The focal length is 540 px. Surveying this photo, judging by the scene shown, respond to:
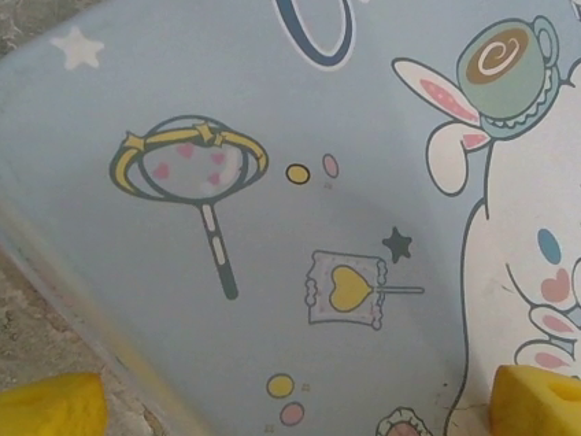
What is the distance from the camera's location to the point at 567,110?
114mm

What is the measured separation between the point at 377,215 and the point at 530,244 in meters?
0.037

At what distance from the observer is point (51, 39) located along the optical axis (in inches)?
2.66

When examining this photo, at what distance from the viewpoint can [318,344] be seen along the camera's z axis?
0.081 m

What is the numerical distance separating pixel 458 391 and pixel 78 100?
7.5 centimetres

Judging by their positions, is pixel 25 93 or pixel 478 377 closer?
pixel 25 93

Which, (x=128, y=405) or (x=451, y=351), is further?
(x=128, y=405)

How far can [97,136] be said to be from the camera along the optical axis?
0.068m

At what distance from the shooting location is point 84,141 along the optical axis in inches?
2.66

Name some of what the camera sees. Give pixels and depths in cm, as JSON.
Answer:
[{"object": "tin", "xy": [254, 74], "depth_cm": 8.0}]

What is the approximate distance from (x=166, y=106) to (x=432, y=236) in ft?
0.162

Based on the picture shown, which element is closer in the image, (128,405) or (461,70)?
(461,70)

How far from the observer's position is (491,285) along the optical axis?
0.323 ft

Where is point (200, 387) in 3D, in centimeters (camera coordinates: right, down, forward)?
(-1.2, 2.3, 7.2)

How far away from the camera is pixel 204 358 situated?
0.239 feet

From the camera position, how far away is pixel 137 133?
0.232ft

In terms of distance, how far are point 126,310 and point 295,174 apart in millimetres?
31

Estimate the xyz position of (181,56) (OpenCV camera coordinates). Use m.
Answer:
(-0.015, -0.023, 0.075)
